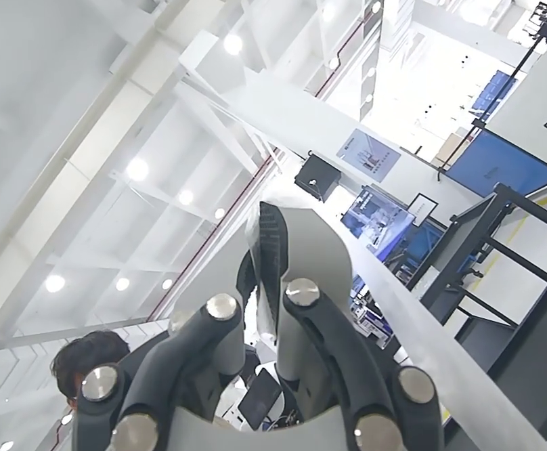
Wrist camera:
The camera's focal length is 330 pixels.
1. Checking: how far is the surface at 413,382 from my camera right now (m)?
Close to 0.072m.
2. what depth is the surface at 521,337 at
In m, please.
Depth: 0.963m.
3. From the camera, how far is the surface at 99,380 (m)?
Depth: 0.072m.
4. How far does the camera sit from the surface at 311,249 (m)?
It's 0.101m away.
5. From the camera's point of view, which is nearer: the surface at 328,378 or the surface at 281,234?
The surface at 328,378.
